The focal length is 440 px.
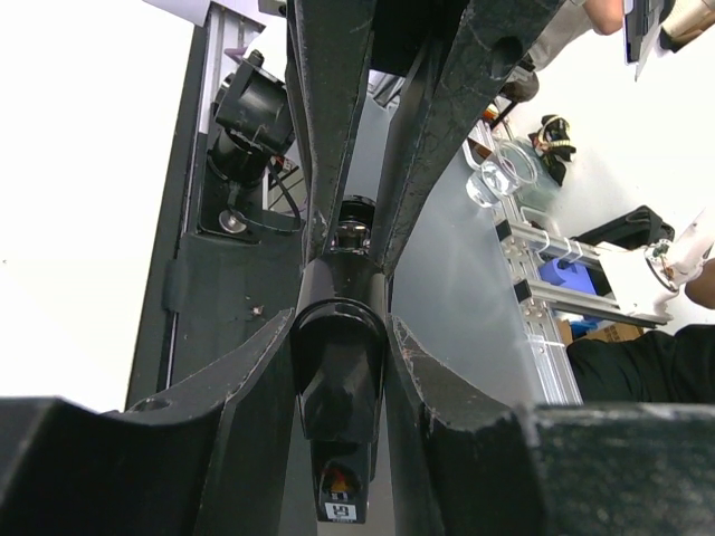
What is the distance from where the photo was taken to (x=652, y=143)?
86.80 inches

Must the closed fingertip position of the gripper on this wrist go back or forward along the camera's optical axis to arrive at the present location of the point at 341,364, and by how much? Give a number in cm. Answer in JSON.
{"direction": "back", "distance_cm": 2.3}

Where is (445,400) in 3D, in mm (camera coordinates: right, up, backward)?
(16, -22, -77)

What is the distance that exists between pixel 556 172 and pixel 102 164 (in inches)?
102.51

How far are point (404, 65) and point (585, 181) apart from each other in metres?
2.687

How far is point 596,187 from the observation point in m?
2.416

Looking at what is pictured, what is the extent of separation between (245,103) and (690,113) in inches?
97.91

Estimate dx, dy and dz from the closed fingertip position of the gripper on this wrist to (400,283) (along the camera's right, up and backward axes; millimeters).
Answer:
(65, 4, -438)

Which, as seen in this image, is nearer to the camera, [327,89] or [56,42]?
[327,89]

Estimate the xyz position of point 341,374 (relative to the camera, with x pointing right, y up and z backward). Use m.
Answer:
(-0.004, -0.030, -0.128)

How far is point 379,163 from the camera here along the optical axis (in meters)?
0.683

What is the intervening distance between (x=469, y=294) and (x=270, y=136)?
1.242 ft

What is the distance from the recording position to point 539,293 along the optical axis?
0.711 meters

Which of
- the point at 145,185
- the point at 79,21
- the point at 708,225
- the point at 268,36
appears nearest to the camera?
the point at 268,36

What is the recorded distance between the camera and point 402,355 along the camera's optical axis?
0.353ft

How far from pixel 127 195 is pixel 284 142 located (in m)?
0.168

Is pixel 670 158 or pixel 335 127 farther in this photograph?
pixel 670 158

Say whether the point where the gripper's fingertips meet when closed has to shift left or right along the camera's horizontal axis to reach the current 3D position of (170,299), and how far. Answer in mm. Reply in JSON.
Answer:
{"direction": "left", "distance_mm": 170}

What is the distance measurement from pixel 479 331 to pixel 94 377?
1.557 feet

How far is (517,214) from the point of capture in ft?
2.613

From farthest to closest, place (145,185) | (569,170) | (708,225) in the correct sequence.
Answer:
1. (569,170)
2. (708,225)
3. (145,185)

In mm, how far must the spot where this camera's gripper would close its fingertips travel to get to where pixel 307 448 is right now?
61

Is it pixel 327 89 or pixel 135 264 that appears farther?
pixel 135 264

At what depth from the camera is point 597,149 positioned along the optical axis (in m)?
2.434

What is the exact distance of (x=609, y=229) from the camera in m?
2.079

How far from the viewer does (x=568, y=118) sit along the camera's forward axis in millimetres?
2598

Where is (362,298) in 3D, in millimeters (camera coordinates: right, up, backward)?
(2, -7, -127)
